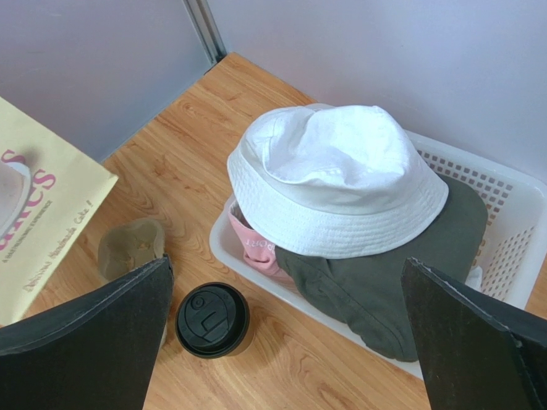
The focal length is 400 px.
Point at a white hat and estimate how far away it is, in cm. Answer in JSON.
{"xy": [340, 192], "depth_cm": 40.9}
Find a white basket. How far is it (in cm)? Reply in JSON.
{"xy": [519, 198], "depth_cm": 47.2}
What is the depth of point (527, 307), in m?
0.497
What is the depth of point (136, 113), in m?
0.791
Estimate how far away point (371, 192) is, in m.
0.398
